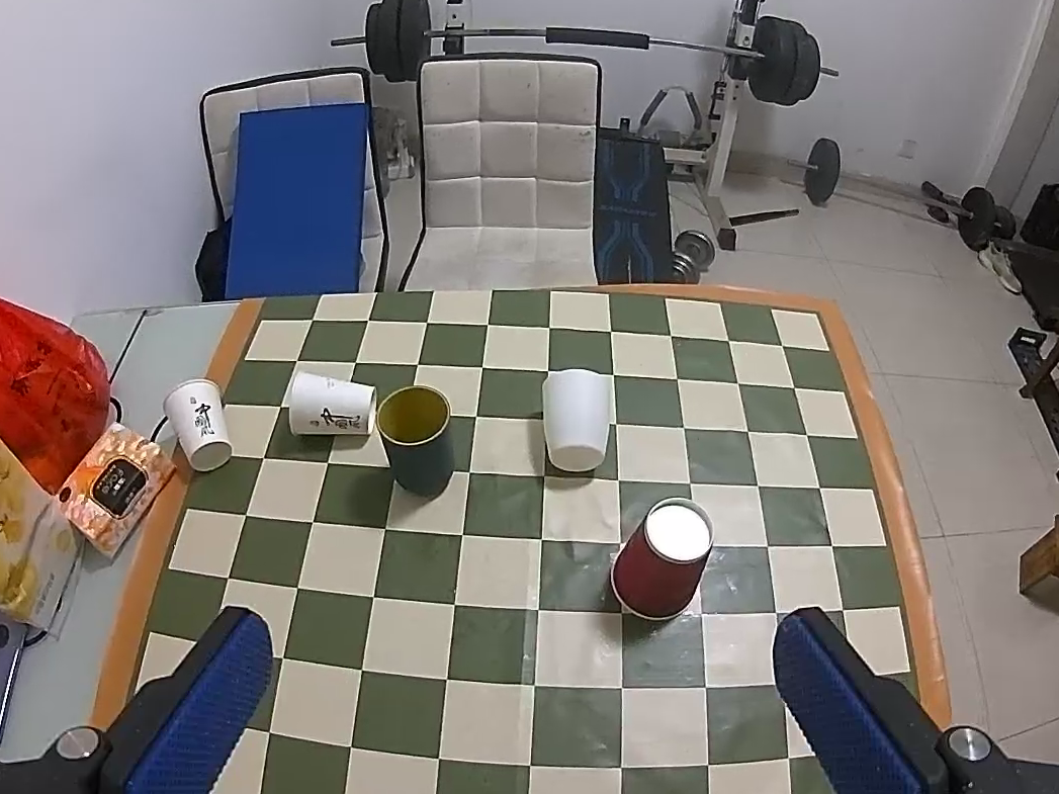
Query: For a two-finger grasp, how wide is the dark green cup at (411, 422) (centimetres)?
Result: 6.3 cm
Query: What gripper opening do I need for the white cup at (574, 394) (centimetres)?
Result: 6.8 cm
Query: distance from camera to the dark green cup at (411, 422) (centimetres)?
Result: 61.0 cm
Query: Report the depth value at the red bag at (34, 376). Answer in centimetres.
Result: 57.3 cm
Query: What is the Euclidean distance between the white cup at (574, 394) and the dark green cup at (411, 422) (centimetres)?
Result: 16.9 cm
